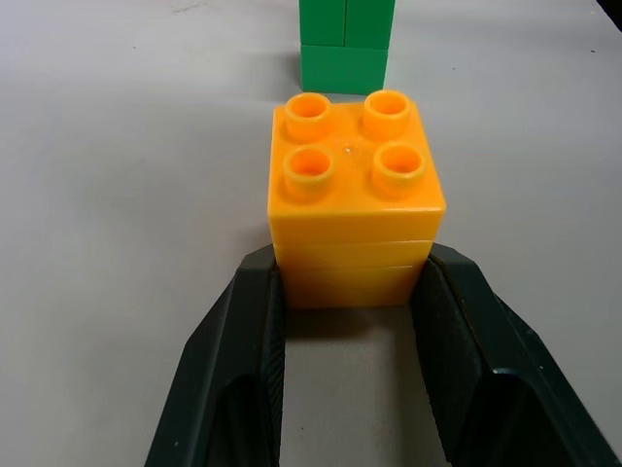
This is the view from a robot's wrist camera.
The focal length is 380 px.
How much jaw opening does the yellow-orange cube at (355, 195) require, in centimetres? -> 3.4 centimetres.
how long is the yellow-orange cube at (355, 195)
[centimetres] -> 5.0 centimetres.
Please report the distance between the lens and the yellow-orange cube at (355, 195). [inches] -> 2.9 inches.
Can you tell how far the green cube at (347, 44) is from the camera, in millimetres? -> 141 millimetres.
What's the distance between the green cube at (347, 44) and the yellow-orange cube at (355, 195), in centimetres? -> 9.2 centimetres.
